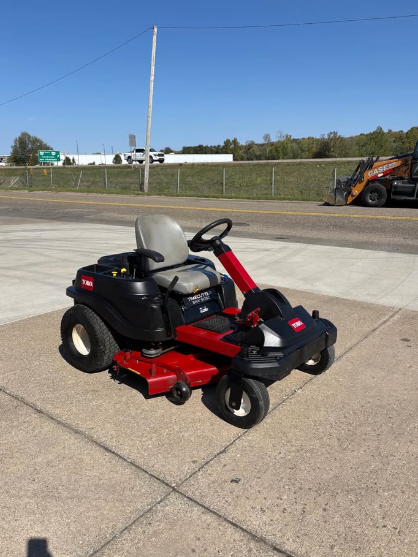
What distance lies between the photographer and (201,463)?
8.85 feet

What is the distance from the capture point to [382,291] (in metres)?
6.04

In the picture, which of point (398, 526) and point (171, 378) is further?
point (171, 378)

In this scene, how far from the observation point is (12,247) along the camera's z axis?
9.54 m

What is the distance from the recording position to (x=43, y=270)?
749 centimetres

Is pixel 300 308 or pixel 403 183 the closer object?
pixel 300 308

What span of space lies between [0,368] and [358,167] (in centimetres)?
1393

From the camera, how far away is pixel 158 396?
138 inches

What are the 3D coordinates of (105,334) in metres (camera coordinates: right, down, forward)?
(-0.79, 0.43, 3.67)

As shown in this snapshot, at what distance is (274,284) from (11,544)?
4901mm

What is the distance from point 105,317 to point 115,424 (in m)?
0.87

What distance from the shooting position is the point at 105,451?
2.82 metres

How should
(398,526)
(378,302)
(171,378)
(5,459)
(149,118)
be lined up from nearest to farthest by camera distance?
(398,526) < (5,459) < (171,378) < (378,302) < (149,118)

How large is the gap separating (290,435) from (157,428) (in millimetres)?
838

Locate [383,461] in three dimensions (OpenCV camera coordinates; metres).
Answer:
(0.99, 1.03, 2.69)

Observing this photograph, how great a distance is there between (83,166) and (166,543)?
66.2 m

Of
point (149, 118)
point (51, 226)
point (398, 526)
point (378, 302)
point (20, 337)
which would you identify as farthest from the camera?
point (149, 118)

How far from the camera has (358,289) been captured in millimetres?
6191

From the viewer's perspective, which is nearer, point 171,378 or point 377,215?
point 171,378

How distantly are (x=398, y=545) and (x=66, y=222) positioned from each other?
508 inches

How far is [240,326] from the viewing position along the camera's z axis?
339 centimetres

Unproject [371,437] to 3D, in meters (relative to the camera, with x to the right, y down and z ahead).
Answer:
(0.99, 0.97, 2.92)

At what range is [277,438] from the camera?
2937mm
